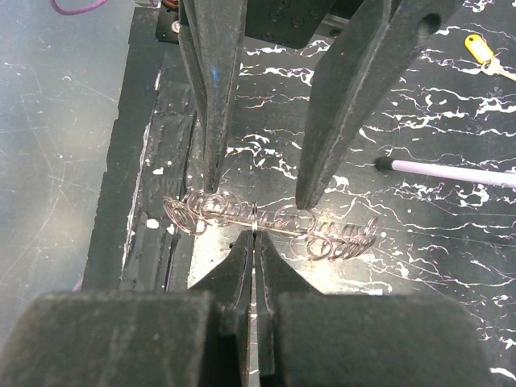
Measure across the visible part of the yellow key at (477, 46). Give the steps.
Physical span: about 4.6 cm
Edges: (469, 35), (487, 60)
Span in pixels = sqrt((487 - 469)^2 + (60 - 35)^2) = 31 px
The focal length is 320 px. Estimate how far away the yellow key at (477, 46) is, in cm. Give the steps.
Distance = focal length * physical span / span in pixels = 320 * 4.6 / 31 = 47.5 cm
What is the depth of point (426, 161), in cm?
44.0
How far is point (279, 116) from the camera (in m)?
0.461
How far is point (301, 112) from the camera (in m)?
0.460
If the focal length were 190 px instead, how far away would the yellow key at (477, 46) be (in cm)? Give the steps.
Distance = focal length * physical span / span in pixels = 190 * 4.6 / 31 = 28.2 cm
